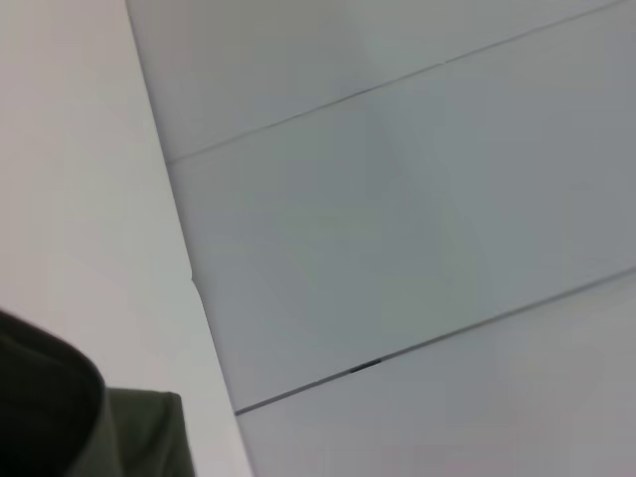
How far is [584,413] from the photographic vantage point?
27.19 inches

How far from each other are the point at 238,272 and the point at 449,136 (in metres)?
0.339

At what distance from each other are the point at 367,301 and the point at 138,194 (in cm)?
30.8

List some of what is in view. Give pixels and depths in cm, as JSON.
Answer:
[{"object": "shirt", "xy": [144, 437], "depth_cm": 28.0}]

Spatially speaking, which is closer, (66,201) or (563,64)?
(66,201)

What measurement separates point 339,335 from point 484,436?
20.4 cm

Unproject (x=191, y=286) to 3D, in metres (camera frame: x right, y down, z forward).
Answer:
(-0.154, 0.057, 0.778)

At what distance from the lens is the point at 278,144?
860mm

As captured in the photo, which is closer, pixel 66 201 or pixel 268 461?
pixel 66 201

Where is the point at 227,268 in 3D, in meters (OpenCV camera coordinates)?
(-0.113, 0.035, 0.813)

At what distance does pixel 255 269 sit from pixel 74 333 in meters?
0.408

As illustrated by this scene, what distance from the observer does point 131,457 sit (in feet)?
0.885

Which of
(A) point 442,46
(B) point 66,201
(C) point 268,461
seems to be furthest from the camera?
(A) point 442,46

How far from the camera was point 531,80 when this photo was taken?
827 mm

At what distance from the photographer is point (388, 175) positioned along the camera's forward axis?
81.8cm

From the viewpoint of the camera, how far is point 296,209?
0.824m

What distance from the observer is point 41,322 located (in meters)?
0.372

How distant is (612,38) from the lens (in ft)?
2.724
